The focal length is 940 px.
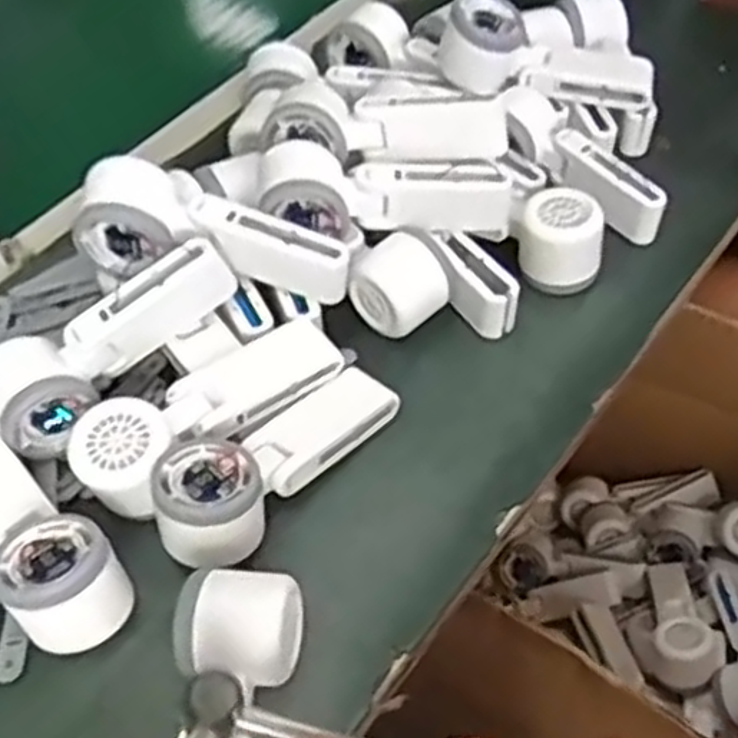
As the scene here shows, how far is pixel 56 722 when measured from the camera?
0.506 m

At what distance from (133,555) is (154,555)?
0.011m

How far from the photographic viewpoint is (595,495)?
3.632ft

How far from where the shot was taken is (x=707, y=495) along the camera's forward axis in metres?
1.067

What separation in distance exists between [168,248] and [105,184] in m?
0.053

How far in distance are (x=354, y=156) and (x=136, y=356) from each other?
0.210 m

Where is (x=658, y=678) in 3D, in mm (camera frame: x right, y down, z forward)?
(283, 303, 868)

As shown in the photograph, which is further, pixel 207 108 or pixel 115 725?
pixel 207 108

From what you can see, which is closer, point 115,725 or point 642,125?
point 115,725

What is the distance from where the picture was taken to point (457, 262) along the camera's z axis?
2.155ft

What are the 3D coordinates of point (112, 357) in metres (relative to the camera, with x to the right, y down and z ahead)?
(-0.156, -0.004, 0.617)

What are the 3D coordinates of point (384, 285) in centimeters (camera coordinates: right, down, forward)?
(1.2, -5.2, 63.5)

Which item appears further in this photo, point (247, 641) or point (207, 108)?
point (207, 108)

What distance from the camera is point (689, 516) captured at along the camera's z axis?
1038mm

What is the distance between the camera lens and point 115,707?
509mm

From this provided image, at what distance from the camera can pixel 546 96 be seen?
767mm

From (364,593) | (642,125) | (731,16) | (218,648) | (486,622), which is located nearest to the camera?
(218,648)

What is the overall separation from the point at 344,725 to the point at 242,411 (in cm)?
19.8

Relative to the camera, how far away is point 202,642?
1.529 ft

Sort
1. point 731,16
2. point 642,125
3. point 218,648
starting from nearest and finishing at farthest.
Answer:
1. point 218,648
2. point 642,125
3. point 731,16

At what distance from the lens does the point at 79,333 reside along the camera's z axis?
0.601m

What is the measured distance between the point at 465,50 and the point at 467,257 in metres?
0.194

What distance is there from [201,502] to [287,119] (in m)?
0.292
